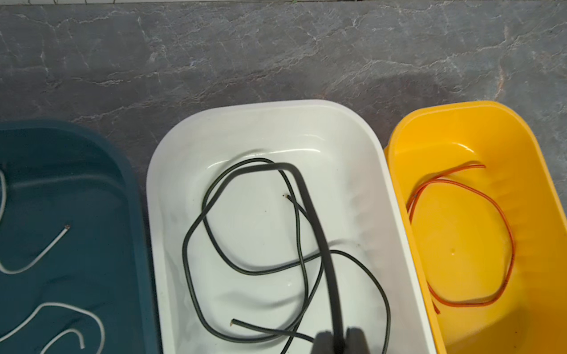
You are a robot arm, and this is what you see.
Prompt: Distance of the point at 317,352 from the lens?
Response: Looks like 0.080 metres.

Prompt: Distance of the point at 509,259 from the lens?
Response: Looks like 0.283 metres.

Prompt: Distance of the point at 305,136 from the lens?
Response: Looks like 0.259 metres.

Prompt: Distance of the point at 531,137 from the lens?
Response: Looks like 0.249 metres.

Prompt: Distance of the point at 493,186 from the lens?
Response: Looks like 0.294 metres.

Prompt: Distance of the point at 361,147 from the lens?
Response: Looks like 0.237 metres.

